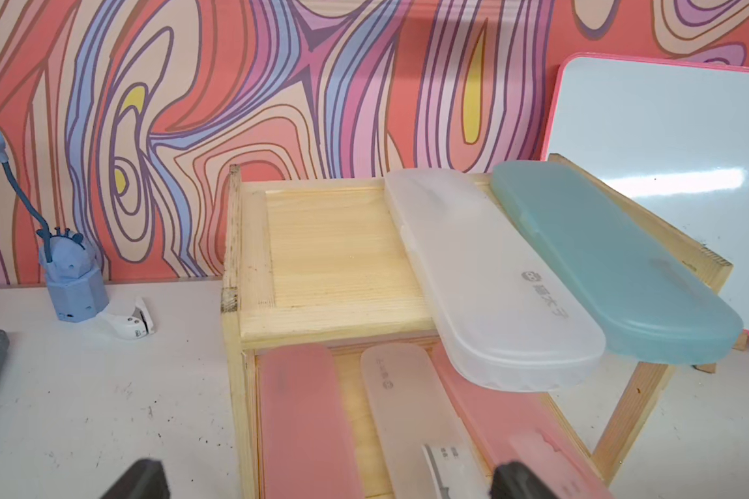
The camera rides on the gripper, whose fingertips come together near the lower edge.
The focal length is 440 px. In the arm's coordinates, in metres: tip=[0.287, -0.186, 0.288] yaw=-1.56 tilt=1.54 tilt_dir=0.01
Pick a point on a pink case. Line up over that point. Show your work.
Pink case: pixel (315, 436)
Going straight down, the gripper lands: below the picture
Offset right in the picture ≈ -0.003 m
Offset up in the picture ≈ 0.197 m
Picture right, in the arm's axes = (cos(yaw), sin(yaw)) = (cos(-1.56), sin(-1.56)) = (0.011, -1.000)
Picture up, in the arm's axes = (-sin(yaw), cos(yaw)) = (1.000, 0.011)
Move = offset right · picture right + offset up · picture up = -0.003 · (0.011, -1.000) + 0.197 · (1.000, 0.011) = (0.197, 0.005) m
Goal = tip + move = (0.287, -0.186) + (0.197, 0.005) = (0.484, -0.181) m
Length of the move = √(0.197² + 0.005²) = 0.197 m
Lined up before the move (within 0.02 m)? 0.197 ≥ 0.02, so no
